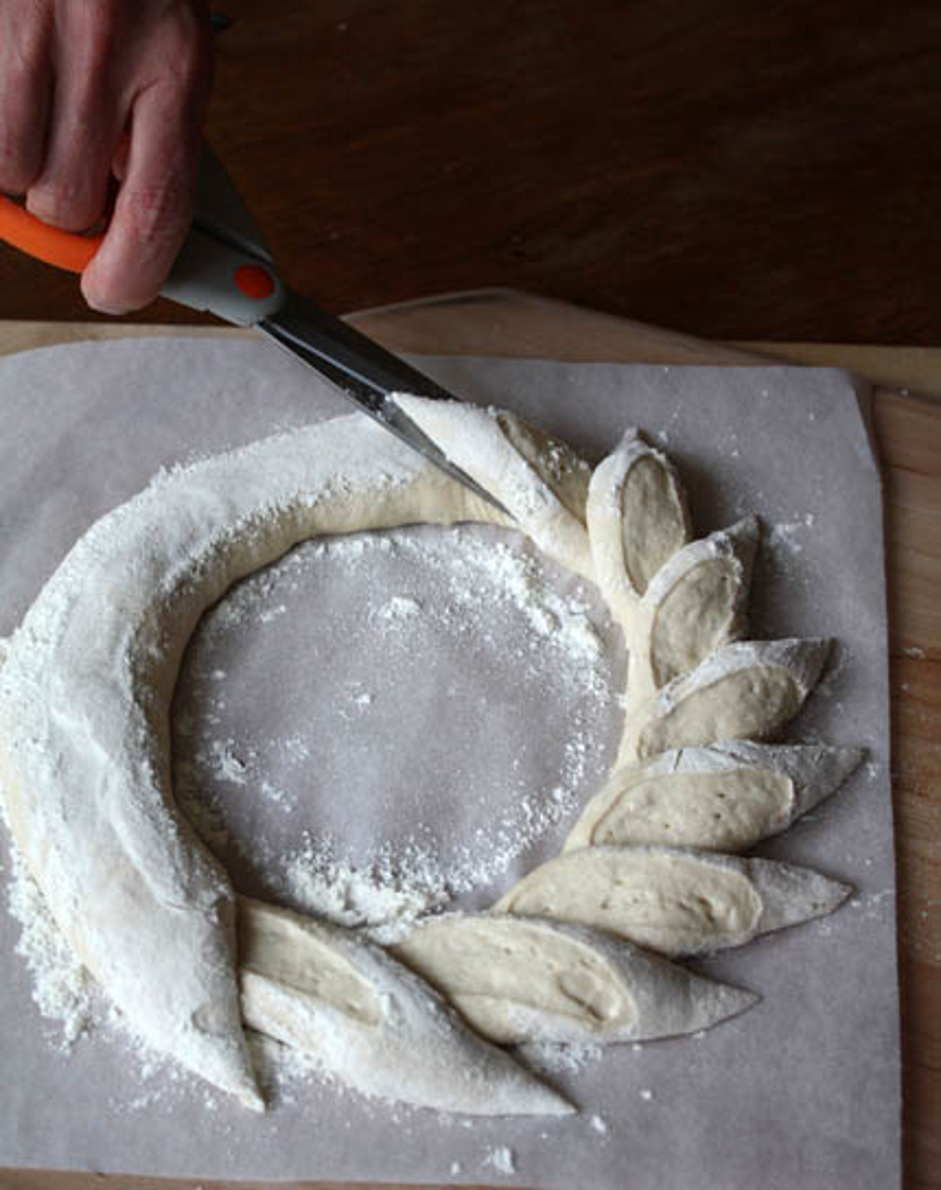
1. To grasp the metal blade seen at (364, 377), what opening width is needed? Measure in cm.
1.8 centimetres
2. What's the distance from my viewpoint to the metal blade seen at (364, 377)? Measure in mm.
569 millimetres
